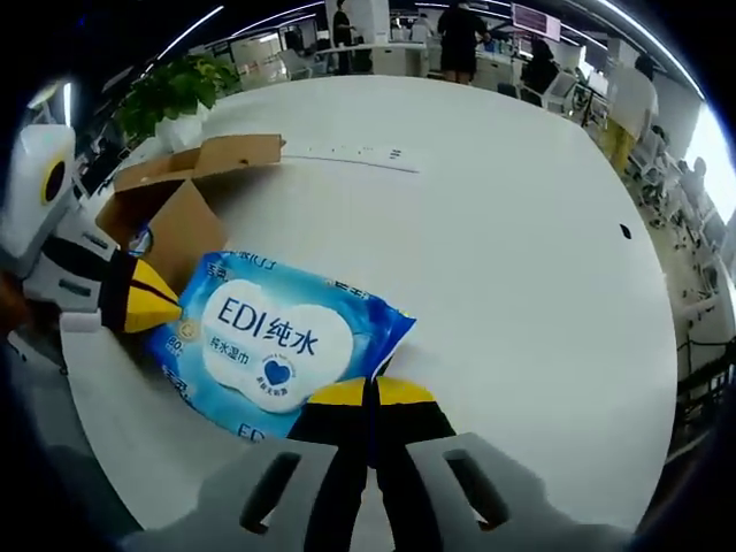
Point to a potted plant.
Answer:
(173, 86)

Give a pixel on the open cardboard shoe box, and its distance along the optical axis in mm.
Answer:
[173, 207], 155 mm

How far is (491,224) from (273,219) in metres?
0.231

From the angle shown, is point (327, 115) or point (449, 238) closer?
point (449, 238)

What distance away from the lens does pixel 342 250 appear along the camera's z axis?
21.5 cm

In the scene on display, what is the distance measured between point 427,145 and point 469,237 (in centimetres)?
18.3

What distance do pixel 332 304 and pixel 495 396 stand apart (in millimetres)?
128

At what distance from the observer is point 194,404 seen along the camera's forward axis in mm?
111

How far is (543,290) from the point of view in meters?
0.176

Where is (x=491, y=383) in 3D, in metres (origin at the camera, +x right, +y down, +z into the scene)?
(0.086, 0.078, 0.141)

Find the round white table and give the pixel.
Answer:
(506, 230)

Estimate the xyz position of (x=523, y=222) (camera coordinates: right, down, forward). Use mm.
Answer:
(167, -54, 221)

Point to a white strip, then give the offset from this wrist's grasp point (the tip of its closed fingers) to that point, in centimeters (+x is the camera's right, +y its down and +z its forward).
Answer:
(351, 153), offset (-3.7, -22.1, 18.3)

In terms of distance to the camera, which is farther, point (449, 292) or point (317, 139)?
point (317, 139)

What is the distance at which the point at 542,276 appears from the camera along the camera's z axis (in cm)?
18.3

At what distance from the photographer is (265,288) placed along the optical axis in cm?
15.3

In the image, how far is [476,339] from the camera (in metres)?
0.161

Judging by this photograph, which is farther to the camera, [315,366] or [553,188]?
[553,188]

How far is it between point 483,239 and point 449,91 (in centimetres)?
56.4

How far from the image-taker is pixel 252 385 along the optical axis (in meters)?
0.121

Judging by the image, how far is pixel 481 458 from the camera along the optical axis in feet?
0.152
